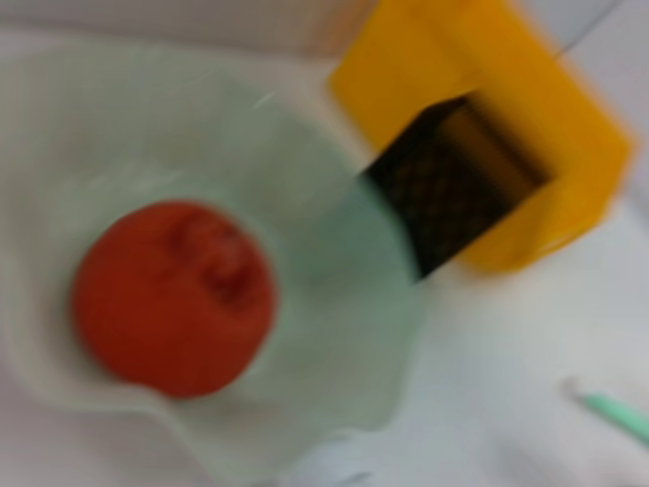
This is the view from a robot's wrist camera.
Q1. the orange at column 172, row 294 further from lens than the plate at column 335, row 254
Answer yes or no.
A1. no

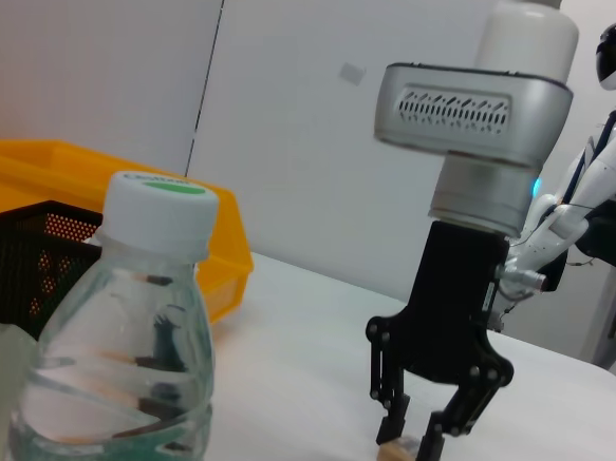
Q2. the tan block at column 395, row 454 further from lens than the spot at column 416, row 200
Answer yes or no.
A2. no

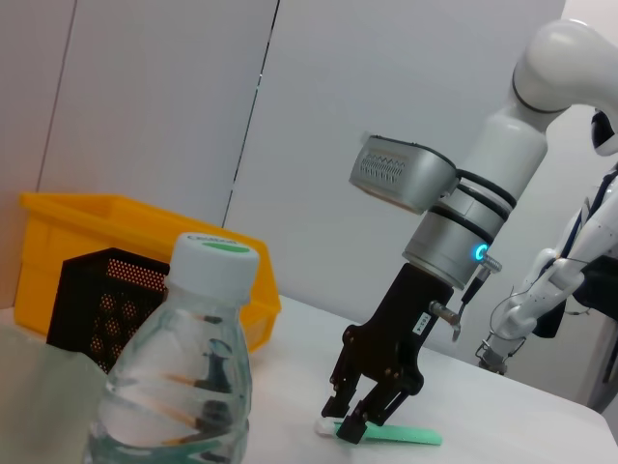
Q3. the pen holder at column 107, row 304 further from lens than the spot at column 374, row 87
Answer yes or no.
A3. no

